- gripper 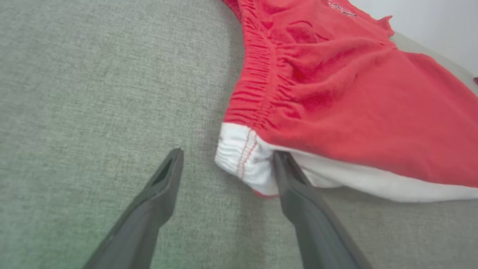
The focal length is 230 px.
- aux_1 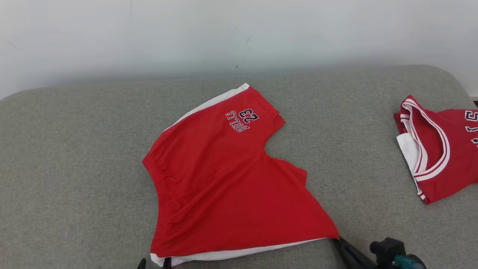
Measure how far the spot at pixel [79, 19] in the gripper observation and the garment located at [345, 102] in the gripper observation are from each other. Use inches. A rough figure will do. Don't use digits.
seven inches
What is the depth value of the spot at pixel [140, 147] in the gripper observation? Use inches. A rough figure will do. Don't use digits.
four inches
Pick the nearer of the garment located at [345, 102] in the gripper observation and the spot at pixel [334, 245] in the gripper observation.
the spot at pixel [334, 245] in the gripper observation
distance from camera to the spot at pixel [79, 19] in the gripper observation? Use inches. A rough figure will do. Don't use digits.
five inches
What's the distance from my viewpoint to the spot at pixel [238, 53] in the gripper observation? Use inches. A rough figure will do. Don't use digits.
six inches
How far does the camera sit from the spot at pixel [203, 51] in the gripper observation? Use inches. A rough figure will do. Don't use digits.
six inches
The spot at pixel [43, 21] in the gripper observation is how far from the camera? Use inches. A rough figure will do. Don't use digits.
five inches
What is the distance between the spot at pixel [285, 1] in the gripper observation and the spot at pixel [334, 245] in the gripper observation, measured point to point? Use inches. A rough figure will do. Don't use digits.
eight inches
